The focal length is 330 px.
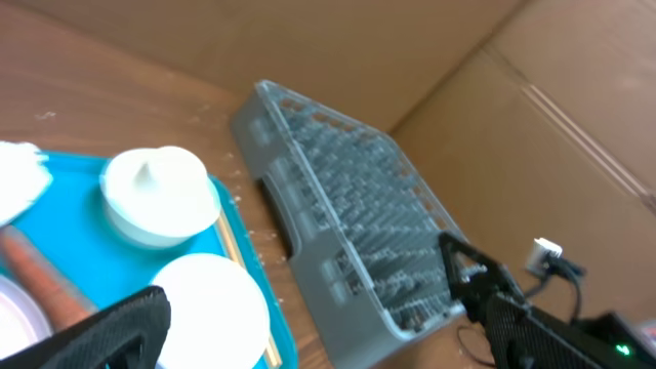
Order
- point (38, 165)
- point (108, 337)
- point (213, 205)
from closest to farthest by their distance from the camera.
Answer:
1. point (108, 337)
2. point (38, 165)
3. point (213, 205)

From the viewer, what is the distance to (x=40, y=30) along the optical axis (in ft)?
1.485

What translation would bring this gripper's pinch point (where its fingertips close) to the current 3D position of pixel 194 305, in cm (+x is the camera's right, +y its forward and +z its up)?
(-12.5, 21.4, -7.9)

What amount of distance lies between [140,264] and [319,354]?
0.236 m

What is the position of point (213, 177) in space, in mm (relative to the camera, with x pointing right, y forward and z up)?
(-172, 496, 11)

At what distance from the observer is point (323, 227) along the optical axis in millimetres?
462

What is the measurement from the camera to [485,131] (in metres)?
0.895

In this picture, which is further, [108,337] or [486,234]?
[486,234]

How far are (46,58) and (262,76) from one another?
15.14 inches

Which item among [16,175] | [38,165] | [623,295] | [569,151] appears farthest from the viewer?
[569,151]

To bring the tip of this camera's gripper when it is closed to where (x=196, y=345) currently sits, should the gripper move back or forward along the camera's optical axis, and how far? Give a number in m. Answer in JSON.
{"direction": "forward", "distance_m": 0.196}

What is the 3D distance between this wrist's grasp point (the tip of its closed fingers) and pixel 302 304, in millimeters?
382

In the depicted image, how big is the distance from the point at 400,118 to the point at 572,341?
104.1cm

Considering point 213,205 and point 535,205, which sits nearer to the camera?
point 213,205

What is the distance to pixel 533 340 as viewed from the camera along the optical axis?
7.4cm

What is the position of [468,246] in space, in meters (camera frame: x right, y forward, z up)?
(0.164, 0.390, -0.072)

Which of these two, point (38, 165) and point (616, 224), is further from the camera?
point (616, 224)

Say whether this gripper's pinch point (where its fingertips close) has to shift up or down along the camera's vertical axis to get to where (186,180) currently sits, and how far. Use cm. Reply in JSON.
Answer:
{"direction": "up", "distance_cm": 3.8}

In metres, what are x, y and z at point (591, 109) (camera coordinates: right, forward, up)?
(0.604, 0.755, 0.175)

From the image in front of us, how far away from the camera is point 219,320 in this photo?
0.315m

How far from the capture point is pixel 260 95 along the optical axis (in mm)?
580

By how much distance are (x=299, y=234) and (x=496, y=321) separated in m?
0.406

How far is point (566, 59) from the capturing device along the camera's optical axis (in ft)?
2.583

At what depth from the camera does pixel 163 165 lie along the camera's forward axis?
1.058 feet

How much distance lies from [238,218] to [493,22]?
0.877 m

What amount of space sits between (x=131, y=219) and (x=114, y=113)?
8.17 inches

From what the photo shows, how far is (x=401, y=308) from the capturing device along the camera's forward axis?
0.552 m
